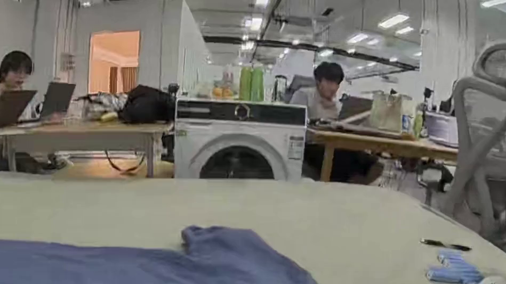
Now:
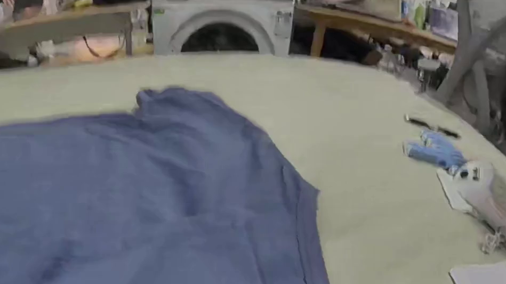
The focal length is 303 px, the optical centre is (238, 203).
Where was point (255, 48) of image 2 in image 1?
[269, 170]
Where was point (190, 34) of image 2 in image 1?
[209, 157]
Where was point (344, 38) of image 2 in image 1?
[349, 153]
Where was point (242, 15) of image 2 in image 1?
[257, 139]
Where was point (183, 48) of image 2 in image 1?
[203, 171]
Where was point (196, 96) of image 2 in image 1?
[239, 236]
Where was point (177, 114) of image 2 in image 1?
[225, 255]
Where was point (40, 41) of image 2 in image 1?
[64, 148]
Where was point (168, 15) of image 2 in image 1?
[190, 138]
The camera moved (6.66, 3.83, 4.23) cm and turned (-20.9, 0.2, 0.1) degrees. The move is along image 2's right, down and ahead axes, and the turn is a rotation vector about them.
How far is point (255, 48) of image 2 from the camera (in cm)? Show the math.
Match in image 1: (269, 170)
Lens distortion: too large to triangulate
Depth ~ 120.3 cm
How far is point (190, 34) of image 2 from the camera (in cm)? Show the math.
Match in image 1: (209, 157)
Lens distortion: too large to triangulate
Depth ~ 114.3 cm
